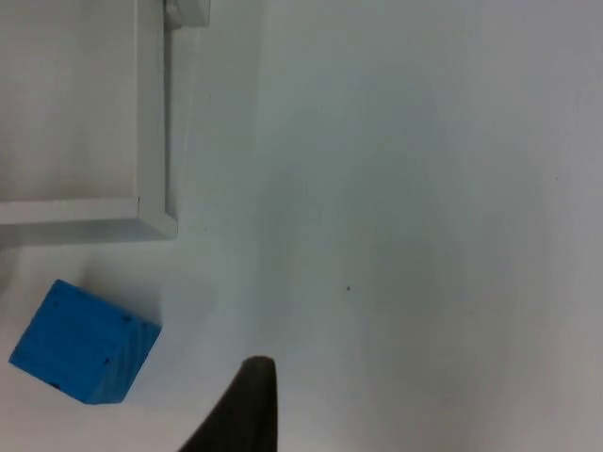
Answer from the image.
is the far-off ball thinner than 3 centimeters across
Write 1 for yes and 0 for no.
not in this picture

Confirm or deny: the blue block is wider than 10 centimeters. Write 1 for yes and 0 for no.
0

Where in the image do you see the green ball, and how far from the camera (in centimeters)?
can't see any green ball

